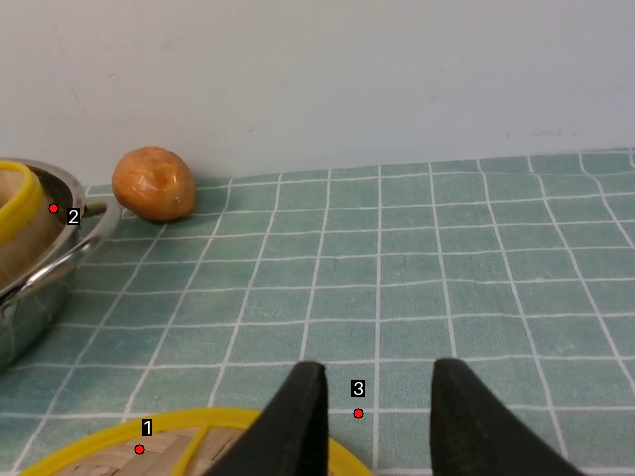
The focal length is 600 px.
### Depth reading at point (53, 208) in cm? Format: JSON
{"estimate_cm": 43.3}

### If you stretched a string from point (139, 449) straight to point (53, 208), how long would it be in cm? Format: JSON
{"estimate_cm": 20.2}

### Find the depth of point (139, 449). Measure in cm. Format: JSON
{"estimate_cm": 30.7}

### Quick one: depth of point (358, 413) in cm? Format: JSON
{"estimate_cm": 31.6}

